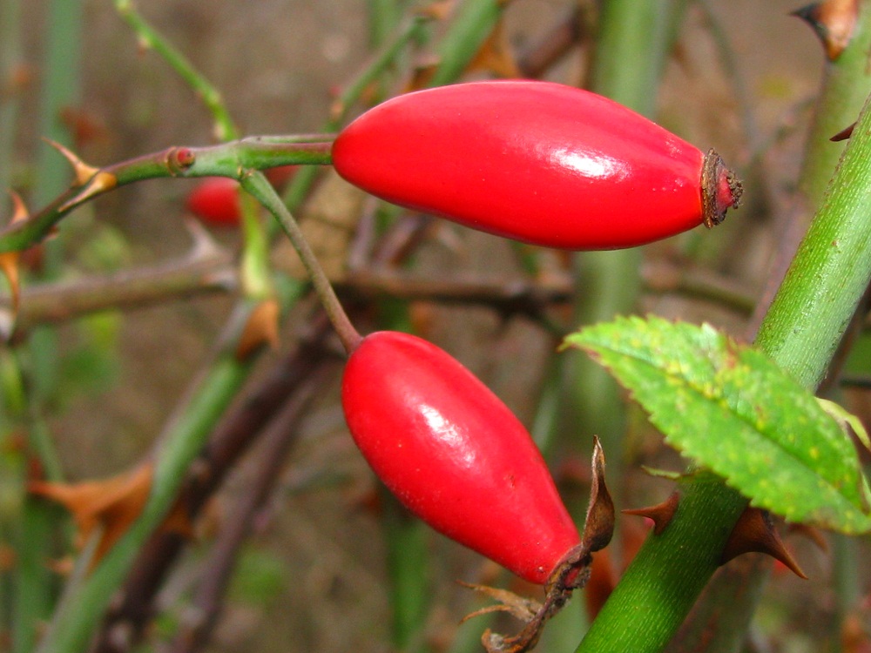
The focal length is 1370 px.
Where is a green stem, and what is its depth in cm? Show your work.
Position in the image: (306, 256)
Edges: (253, 171), (356, 346)
Apparent size = sqrt((356 - 253)^2 + (346 - 171)^2) = 203 px
Physical size: about 1.3 cm
Distance = focal length * physical size / apparent size = 1370 * 1.3 / 203 = 8.8 cm
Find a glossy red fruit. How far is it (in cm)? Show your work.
Position in the image: (535, 164)
Edges: (340, 137), (737, 192)
Apparent size = sqrt((737 - 340)^2 + (192 - 137)^2) = 401 px
Physical size: about 2.4 cm
Distance = focal length * physical size / apparent size = 1370 * 2.4 / 401 = 8.2 cm
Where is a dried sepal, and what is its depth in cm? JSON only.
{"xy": [598, 505], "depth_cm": 8.0}
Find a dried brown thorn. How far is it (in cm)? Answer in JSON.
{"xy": [758, 540], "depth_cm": 7.6}
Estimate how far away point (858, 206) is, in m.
0.077
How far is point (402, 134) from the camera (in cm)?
8.4
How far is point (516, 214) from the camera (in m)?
0.081
